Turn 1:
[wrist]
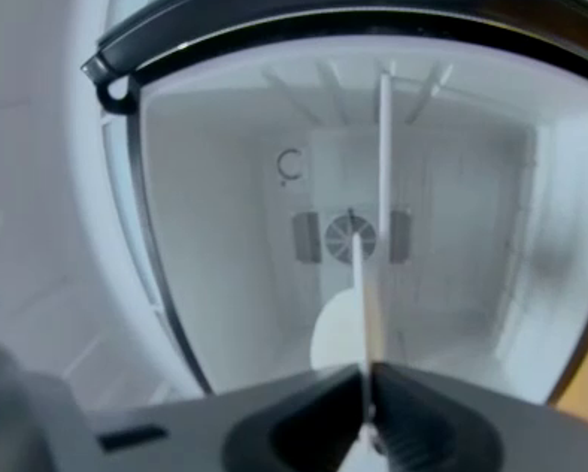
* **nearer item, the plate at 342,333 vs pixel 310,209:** plate at 342,333
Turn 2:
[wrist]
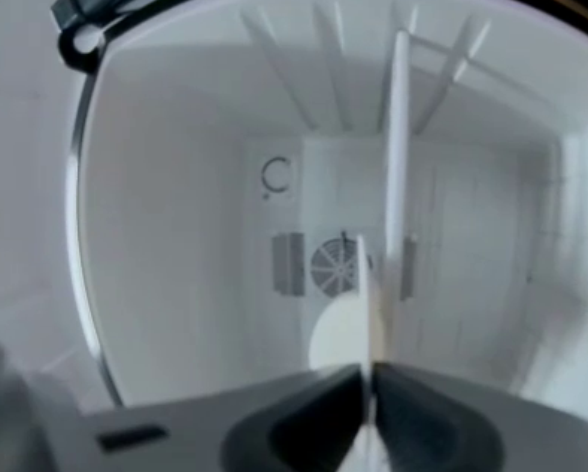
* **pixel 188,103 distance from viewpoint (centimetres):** 19
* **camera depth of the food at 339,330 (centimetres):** 13
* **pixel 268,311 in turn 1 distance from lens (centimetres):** 36
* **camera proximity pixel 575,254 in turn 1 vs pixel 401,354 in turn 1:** pixel 575,254 in turn 1
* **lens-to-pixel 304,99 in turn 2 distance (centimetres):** 19
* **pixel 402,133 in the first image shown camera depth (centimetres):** 28
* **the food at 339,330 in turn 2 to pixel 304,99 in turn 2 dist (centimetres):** 19
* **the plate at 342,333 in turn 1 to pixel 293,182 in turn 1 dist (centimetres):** 27
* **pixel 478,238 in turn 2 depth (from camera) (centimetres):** 22
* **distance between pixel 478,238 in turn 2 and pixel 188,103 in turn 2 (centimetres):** 35
